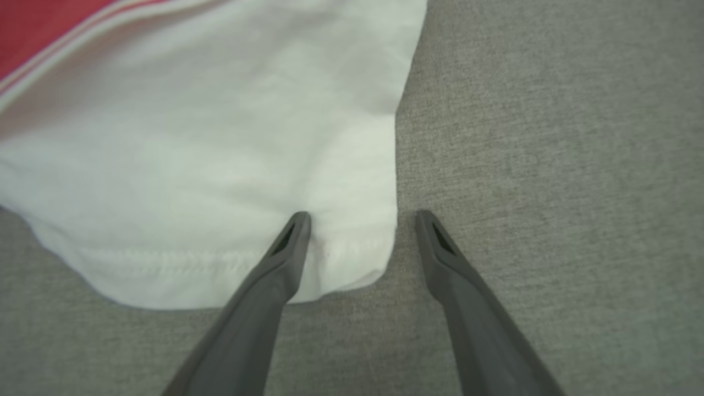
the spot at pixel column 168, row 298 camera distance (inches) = 3.6
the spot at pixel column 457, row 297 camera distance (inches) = 2.8
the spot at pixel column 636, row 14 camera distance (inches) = 4.4
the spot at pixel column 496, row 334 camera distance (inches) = 2.4
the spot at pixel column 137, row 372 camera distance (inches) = 3.4
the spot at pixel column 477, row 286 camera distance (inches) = 2.8
